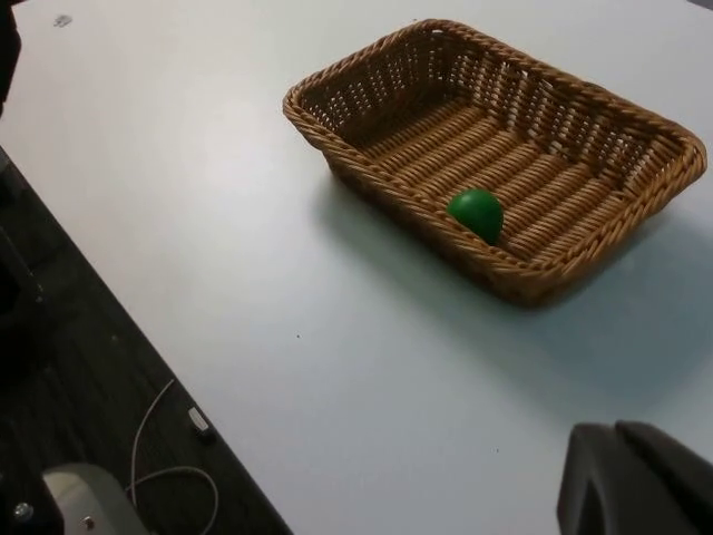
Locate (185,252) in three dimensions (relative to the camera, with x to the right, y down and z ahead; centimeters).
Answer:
(-13.8, -2.8, 55.2)

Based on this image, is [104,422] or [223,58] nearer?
[223,58]

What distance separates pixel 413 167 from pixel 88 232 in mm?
281

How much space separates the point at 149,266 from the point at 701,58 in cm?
56.6

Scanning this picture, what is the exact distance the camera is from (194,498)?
117.0 centimetres

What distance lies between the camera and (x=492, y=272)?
445 mm

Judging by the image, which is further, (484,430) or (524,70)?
(524,70)

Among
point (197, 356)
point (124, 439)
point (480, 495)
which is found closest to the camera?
point (480, 495)

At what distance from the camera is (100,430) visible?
4.170 feet

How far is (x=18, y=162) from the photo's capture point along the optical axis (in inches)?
25.41

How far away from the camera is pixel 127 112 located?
0.686m

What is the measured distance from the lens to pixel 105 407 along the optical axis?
130.4 cm

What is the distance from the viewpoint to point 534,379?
1.471ft

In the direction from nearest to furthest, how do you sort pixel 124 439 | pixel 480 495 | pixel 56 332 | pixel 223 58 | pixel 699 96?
1. pixel 480 495
2. pixel 699 96
3. pixel 223 58
4. pixel 124 439
5. pixel 56 332

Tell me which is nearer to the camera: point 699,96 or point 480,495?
point 480,495

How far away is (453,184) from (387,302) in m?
0.131

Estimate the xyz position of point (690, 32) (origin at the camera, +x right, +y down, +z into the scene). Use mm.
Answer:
(348, -264, 711)

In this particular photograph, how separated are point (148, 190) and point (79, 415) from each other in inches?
32.96

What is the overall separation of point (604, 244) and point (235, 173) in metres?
0.329

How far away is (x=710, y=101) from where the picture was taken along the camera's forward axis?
63.3 centimetres

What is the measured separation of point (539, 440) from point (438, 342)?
0.095 m

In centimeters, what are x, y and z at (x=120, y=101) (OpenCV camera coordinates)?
(-23.9, -18.9, 69.9)

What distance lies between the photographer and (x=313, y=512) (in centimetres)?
40.2
